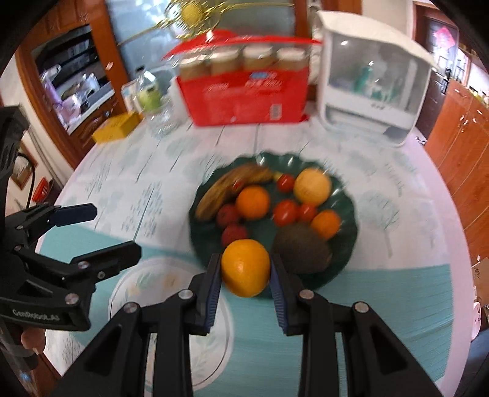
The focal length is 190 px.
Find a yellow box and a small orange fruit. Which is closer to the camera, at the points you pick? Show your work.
Yellow box: at (116, 127), depth ≈ 45.5 cm
Small orange fruit: at (253, 199), depth ≈ 24.7 cm
Compare the depths: 24.7 < 45.5
Closer to the camera: small orange fruit
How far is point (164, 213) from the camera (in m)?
0.30
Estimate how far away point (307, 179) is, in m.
0.25
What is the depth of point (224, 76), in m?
0.30
